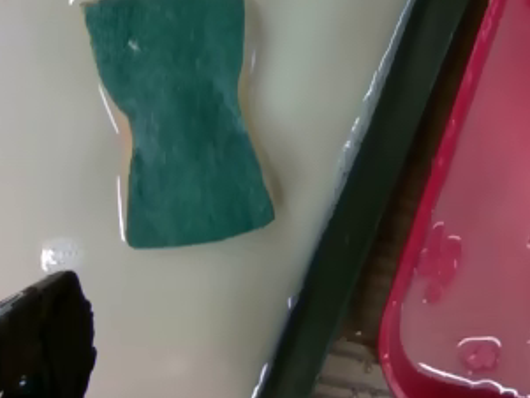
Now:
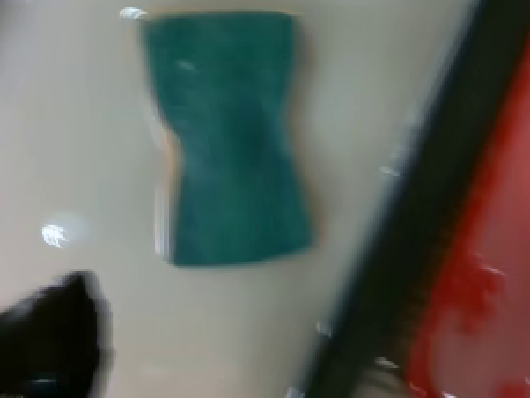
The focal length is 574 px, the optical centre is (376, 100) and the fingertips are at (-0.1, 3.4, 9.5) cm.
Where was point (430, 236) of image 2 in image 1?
[391, 207]
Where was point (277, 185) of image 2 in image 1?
[235, 162]
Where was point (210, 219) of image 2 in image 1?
[169, 199]
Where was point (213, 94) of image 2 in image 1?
[164, 73]
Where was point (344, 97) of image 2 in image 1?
[299, 73]
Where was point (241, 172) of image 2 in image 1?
[198, 150]
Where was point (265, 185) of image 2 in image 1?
[222, 163]
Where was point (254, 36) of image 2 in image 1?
[204, 13]
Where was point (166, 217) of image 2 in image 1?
[125, 199]
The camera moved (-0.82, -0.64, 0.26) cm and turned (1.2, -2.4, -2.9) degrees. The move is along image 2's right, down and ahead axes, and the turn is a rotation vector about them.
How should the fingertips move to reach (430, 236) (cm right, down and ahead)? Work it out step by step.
In image 1: (391, 207)
Lens distortion: small
With the camera's turn undone = (391, 207) rotated by (-1.2, 2.4, 2.9) degrees = (409, 221)
Disparity in x = 409 - 430 = -21 px
Pixels from centre = 409 - 376 = 33 px
Depth = (focal length · move right - pixels from centre · move ahead) / disparity = (574 · (-0.82) - 33 · 0.26) / (-21) = (-470.68 - 8.58) / (-21) = -479.26 / (-21) = 22.8 cm
Right of the camera = (x - centre x) · depth / focal length = (430 - 376) · 22.8 / 574 = 2.1 cm
Down from the camera = (y - centre y) · depth / focal length = (236 - 100) · 22.8 / 574 = 5.4 cm
Offset = (right, down, depth) - fingertips = (2.1, 5.4, 22.8) - (-0.1, 3.4, 9.5) = (2.2, 2.0, 13.3) cm
Between the fingers? no
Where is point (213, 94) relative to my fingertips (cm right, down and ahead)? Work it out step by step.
In image 1: (164, 73)
Lens distortion: small
With the camera's turn undone = (164, 73) rotated by (-1.2, 2.4, 2.9) degrees = (192, 75)
Disparity in x = 192 - 213 = -21 px
Pixels from centre = 192 - 376 = -184 px
Depth = (focal length · move right - pixels from centre · move ahead) / disparity = (574 · (-0.82) - (-184) · 0.26) / (-21) = (-470.68 - (-47.84)) / (-21) = -422.84 / (-21) = 20.1 cm
Right of the camera = (x - centre x) · depth / focal length = (213 - 376) · 20.1 / 574 = -5.7 cm
Down from the camera = (y - centre y) · depth / focal length = (94 - 100) · 20.1 / 574 = -0.2 cm
Offset = (right, down, depth) - fingertips = (-5.7, -0.2, 20.1) - (-0.1, 3.4, 9.5) = (-5.6, -3.6, 10.6) cm
Between the fingers? no
